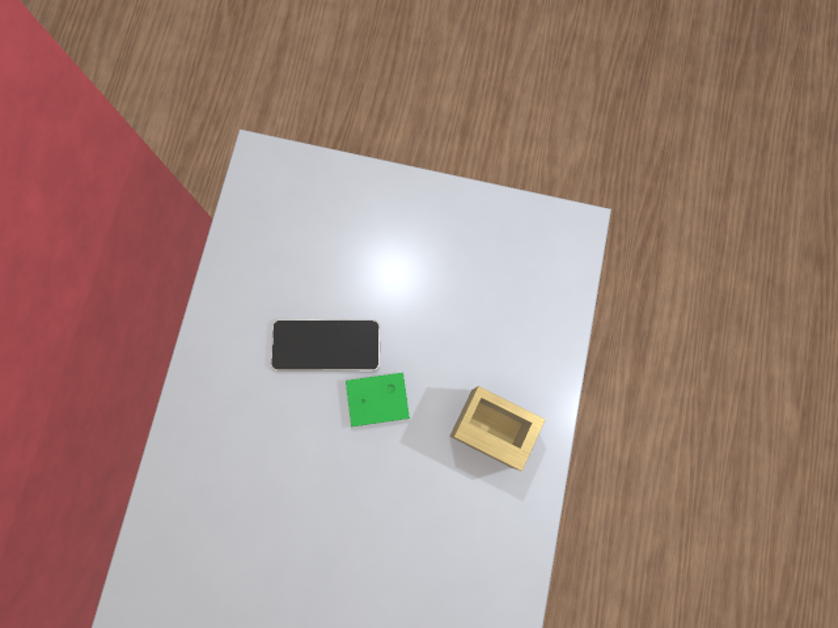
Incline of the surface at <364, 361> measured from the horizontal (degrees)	0 degrees
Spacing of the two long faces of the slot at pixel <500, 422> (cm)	4 centimetres
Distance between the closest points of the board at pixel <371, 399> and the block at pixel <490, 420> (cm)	6 centimetres
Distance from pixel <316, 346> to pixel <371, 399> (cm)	11 centimetres
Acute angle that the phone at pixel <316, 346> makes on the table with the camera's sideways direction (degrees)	0 degrees
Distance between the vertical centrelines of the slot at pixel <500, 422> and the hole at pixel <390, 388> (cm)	15 centimetres
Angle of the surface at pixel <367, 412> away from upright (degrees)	90 degrees
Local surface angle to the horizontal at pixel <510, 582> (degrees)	0 degrees
